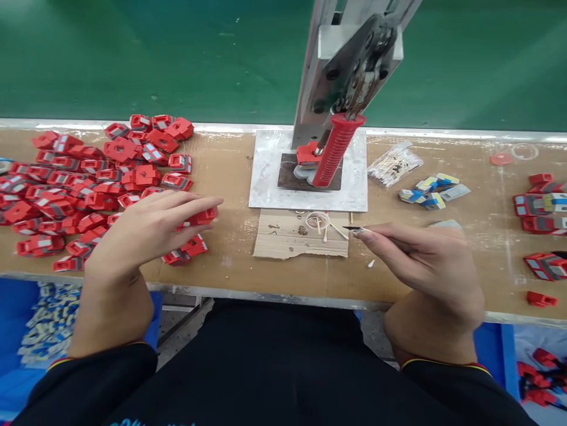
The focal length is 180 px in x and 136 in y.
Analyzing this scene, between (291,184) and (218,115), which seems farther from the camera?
(218,115)

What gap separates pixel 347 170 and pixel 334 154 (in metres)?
0.18

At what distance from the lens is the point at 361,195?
1.076 feet

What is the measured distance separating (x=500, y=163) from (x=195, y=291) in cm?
61.2

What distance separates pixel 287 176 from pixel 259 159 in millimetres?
77

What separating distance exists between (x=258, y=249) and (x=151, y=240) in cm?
17.2

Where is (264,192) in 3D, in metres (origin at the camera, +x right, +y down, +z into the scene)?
(-0.035, -0.048, 0.320)

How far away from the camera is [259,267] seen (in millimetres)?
312

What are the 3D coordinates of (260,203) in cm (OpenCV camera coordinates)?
(-4.1, -2.2, 31.6)

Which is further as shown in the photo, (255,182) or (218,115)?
(218,115)

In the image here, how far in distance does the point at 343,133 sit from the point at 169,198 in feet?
0.61

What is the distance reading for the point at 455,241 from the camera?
158 mm

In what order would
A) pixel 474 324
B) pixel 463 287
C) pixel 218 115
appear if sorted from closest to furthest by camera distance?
pixel 463 287 → pixel 474 324 → pixel 218 115

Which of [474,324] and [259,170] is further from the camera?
[259,170]

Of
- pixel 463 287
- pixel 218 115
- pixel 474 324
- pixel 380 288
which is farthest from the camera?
pixel 218 115

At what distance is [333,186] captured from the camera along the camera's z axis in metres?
0.30

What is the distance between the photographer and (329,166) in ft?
0.59

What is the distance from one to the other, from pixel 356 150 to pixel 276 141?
0.14 meters

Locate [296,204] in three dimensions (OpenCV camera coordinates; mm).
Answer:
(20, -19, 316)

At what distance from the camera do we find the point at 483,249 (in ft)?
1.13

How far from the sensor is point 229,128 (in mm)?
361

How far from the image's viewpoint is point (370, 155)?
36.1 centimetres

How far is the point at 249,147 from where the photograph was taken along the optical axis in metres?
0.35
